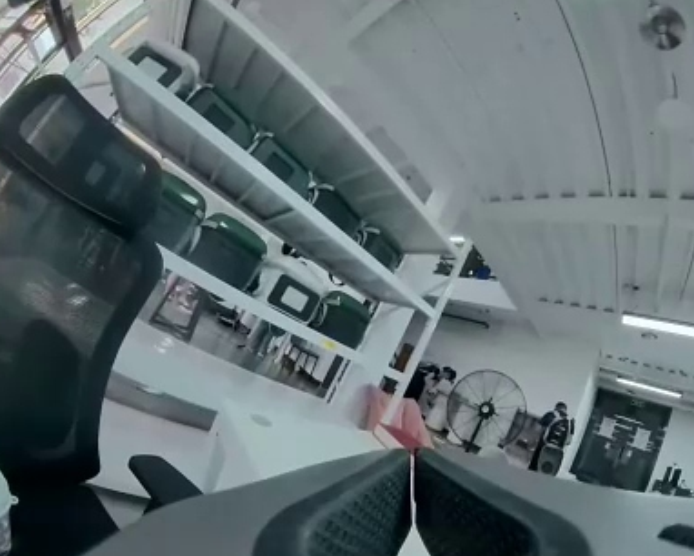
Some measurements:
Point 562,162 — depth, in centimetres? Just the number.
179.7
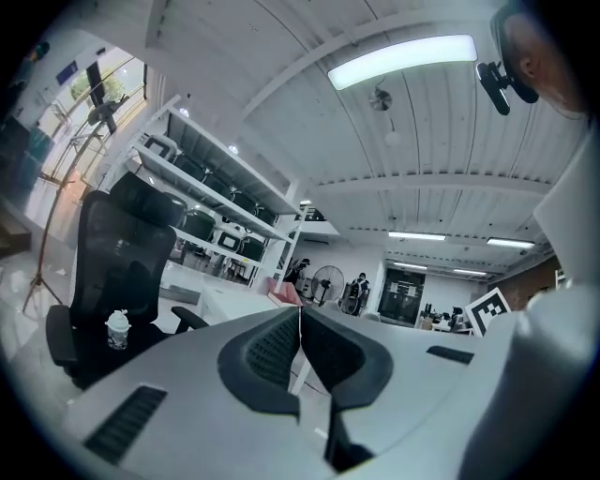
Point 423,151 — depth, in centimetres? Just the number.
147.9
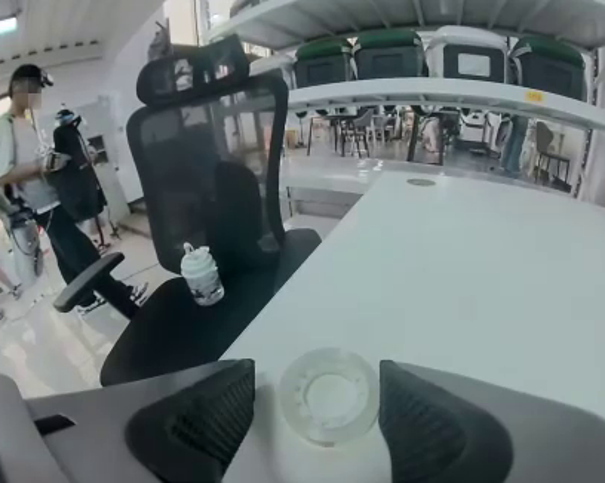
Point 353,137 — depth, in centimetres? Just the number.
408.2
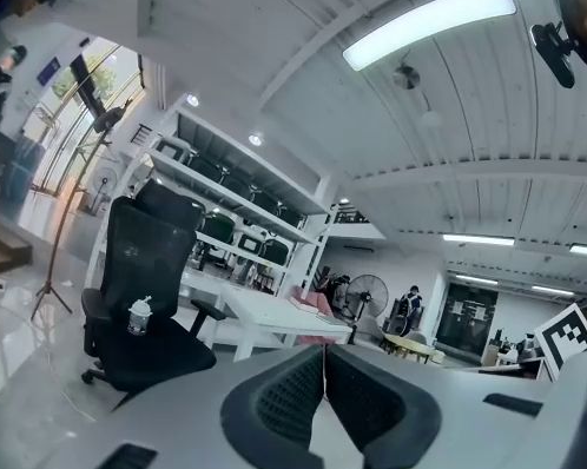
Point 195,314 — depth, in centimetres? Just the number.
200.4
